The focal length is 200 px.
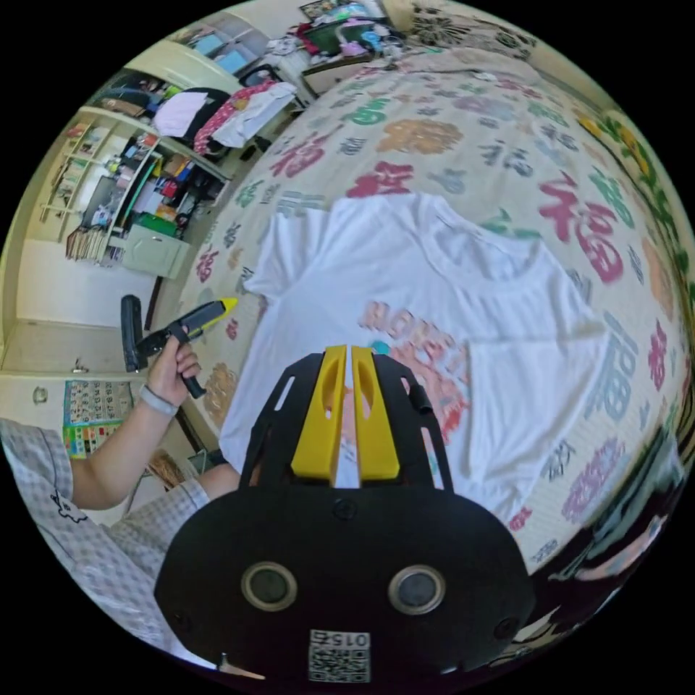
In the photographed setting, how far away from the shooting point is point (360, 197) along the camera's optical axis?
0.948ft

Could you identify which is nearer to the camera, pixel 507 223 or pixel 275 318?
pixel 507 223

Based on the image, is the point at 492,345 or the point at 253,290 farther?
the point at 253,290

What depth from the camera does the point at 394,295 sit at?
259mm

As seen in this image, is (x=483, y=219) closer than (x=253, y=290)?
Yes

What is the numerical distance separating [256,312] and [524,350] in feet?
1.41

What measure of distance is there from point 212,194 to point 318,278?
1.97 meters

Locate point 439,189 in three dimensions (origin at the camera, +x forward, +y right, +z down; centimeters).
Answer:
(23.8, 14.1, -25.8)

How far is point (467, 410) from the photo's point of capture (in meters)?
0.22

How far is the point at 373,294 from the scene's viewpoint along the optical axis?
0.27m

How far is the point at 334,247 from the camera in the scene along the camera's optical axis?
297 millimetres

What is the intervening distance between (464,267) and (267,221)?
1.323 feet

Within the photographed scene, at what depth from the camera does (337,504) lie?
46mm

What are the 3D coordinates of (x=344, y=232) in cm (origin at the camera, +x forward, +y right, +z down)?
(29.2, -0.8, -19.5)

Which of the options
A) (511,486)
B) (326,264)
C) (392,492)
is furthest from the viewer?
(326,264)

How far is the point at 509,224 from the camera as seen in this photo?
19.7cm

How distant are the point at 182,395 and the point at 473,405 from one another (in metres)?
0.45

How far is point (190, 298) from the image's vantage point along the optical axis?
1.596 feet

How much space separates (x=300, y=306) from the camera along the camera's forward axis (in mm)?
316

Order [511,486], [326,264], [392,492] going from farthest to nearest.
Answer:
[326,264] > [511,486] > [392,492]

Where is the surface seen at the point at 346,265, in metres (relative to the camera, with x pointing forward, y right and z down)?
(0.289, -0.004, -0.134)

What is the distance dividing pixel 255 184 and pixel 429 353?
2.020 ft

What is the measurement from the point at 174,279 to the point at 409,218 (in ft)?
7.65
